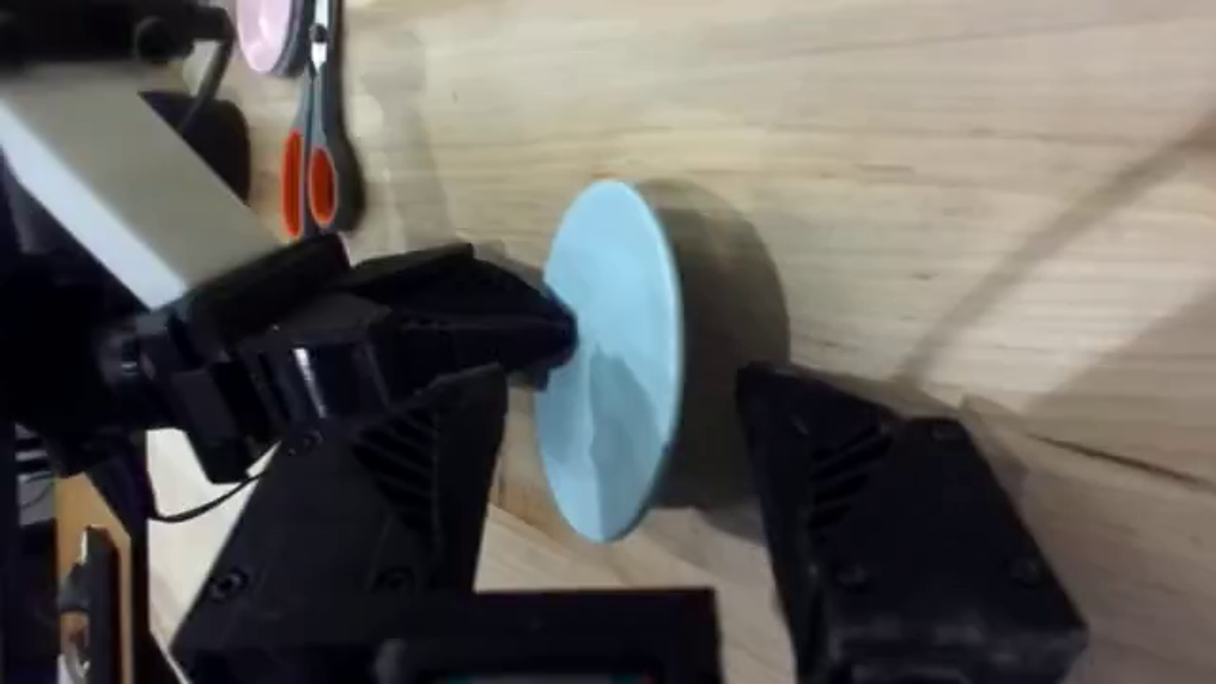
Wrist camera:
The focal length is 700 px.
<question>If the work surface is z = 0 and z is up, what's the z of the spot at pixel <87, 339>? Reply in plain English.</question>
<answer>Relative to the work surface, the height of the spot at pixel <87, 339> is 13.1 centimetres.</answer>
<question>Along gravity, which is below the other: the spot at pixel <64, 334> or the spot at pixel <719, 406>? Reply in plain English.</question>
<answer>The one that's lower is the spot at pixel <719, 406>.</answer>
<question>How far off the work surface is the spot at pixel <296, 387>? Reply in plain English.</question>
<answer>Relative to the work surface, the height of the spot at pixel <296, 387> is 9.1 centimetres.</answer>
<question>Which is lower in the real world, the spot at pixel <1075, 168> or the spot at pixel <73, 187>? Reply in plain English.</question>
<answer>The one that's lower is the spot at pixel <1075, 168>.</answer>
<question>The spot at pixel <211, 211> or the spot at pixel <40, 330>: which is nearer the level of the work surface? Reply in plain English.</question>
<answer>The one that's lower is the spot at pixel <211, 211>.</answer>
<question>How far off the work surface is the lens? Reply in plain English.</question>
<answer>The lens's height over the work surface is 18.3 centimetres.</answer>
